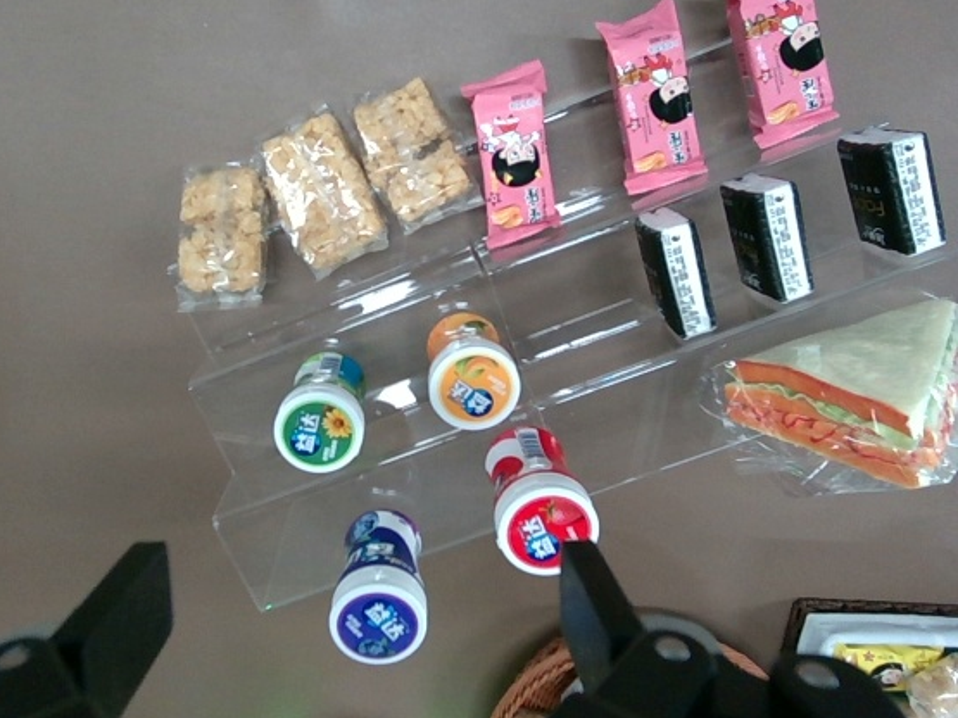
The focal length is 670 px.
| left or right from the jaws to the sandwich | Right |
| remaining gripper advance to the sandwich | 7.2 inches |
